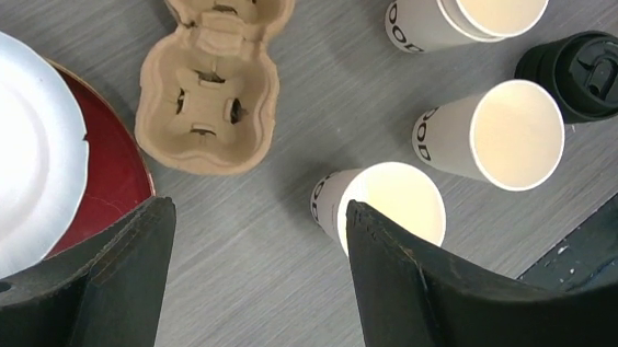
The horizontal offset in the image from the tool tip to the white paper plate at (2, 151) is 213mm to the left.
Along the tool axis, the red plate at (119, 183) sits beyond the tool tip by 141mm.
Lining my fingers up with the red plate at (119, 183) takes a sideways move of 126mm to the left.
